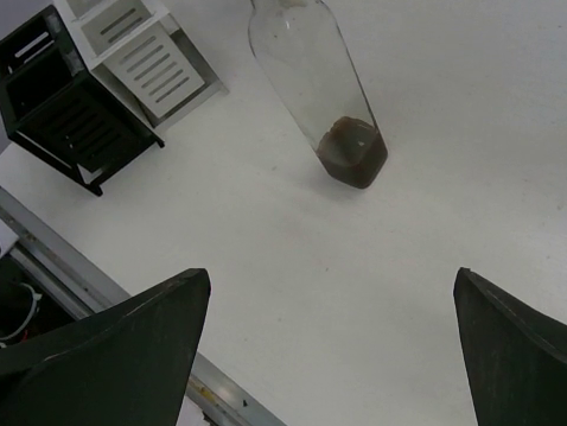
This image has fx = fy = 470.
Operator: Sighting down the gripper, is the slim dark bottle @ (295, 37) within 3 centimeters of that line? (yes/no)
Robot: No
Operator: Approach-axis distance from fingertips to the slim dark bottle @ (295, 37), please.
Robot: About 23 centimeters.
